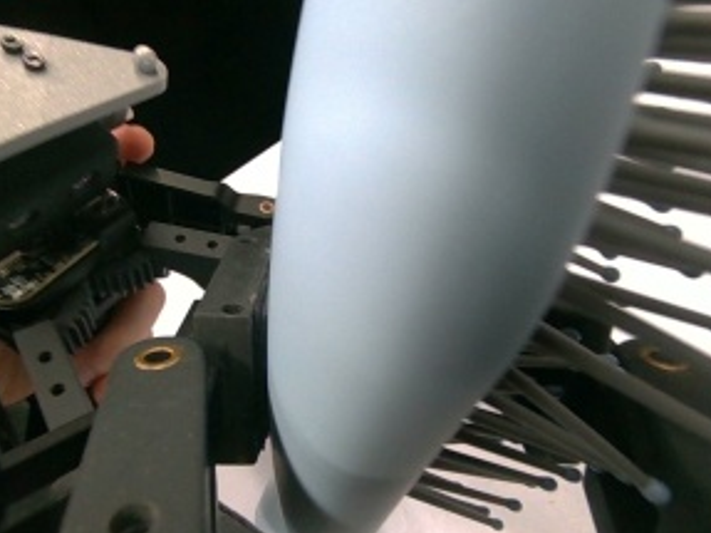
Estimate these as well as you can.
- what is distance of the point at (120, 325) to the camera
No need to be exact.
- ~183mm
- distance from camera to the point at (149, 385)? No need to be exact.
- ~67mm
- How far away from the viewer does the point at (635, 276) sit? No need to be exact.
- ~235mm
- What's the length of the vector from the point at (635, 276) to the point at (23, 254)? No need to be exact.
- ~230mm
